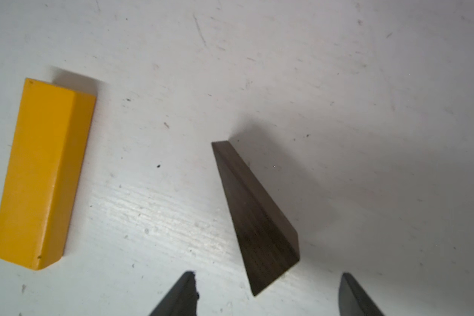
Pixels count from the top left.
How long is the orange bar seen at (57, 109) at its longest point? (Unit: m) 0.089 meters
Report the depth value at the orange bar seen at (57, 109). (Unit: m) 0.127 meters
